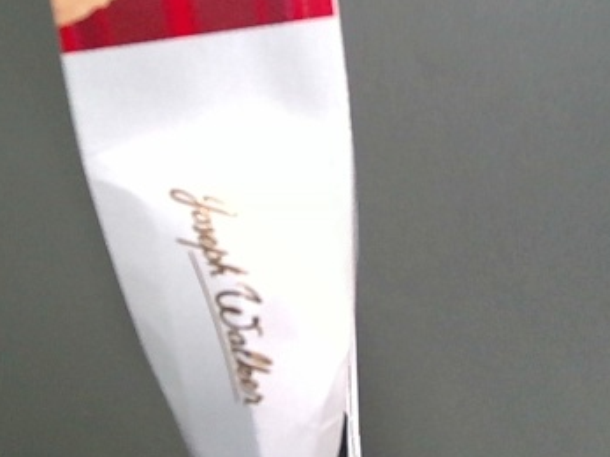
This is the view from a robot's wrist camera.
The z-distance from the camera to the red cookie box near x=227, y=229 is 0.10m.
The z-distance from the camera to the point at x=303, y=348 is 0.10m.
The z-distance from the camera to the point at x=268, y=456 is 0.10m.
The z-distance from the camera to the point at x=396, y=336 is 0.36m.
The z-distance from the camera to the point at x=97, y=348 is 0.40m.
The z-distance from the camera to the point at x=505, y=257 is 0.35m.
